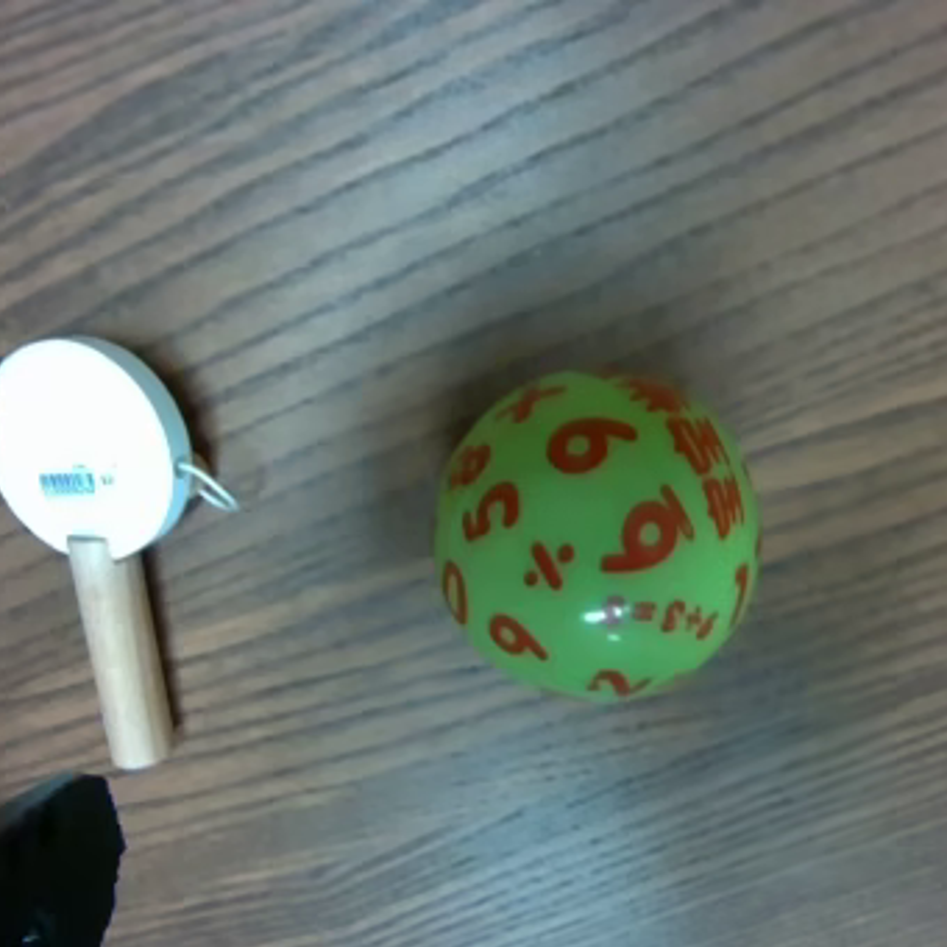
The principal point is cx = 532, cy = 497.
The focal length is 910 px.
From the gripper camera's point of view, where exactly is the wooden handle? Please answer with x, y, z in inches using the axes x right, y up, z forward.
(-3.8, -0.8, 8.1)

Give the green numbered ball's coordinates in the camera frame, in inches, with axes x right, y up, z forward.
(0.5, 0.0, 6.0)

